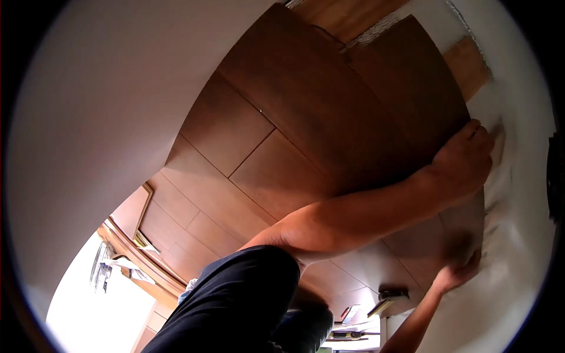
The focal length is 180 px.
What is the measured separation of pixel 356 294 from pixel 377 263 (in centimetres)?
19.5

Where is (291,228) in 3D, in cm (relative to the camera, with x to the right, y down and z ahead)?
(0.9, 6.5, 23.3)

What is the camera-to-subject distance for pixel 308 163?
0.813 feet

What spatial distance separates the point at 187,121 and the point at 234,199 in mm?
157

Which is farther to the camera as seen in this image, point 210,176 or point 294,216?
point 210,176

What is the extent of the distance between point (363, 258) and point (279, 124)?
31.8cm

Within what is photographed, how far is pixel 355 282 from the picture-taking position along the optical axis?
0.394 metres

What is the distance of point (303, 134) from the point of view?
8.94 inches

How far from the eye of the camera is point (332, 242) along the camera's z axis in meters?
0.211

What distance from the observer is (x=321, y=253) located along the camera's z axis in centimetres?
22.1

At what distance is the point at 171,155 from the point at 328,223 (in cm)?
29.0

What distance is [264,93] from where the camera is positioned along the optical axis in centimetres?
20.9

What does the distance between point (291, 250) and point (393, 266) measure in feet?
0.980

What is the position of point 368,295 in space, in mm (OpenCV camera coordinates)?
(267, 376, 449)

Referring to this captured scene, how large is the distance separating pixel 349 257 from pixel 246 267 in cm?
24.2

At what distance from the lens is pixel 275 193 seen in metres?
0.288

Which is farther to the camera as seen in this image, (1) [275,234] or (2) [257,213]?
(2) [257,213]

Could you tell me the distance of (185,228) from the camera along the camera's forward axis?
1.341 ft

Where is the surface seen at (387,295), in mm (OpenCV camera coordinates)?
(318, 360, 407)

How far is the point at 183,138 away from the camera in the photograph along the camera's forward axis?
0.265m
